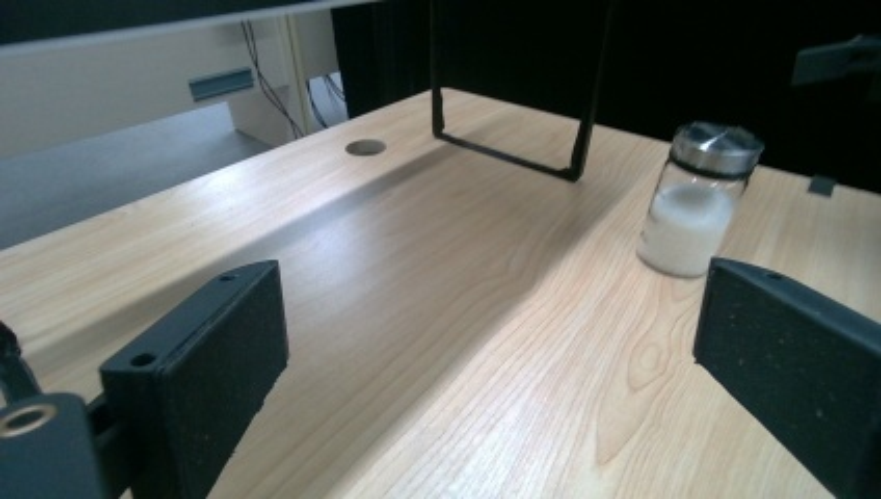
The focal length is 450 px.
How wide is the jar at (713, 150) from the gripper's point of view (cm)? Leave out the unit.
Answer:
5.8
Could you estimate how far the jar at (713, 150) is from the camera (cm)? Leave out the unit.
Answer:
31.2
